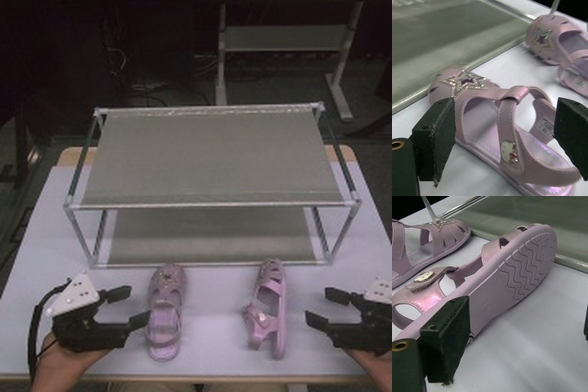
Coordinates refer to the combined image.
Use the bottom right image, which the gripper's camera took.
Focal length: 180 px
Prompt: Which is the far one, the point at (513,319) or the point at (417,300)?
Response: point at (513,319)

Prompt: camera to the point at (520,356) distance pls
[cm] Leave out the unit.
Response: 14.5

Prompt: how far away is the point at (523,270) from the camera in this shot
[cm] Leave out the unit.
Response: 15.5

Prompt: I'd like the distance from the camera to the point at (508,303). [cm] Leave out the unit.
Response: 16.8

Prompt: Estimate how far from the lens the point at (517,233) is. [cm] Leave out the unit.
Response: 14.4

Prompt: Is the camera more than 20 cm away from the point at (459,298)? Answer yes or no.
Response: no

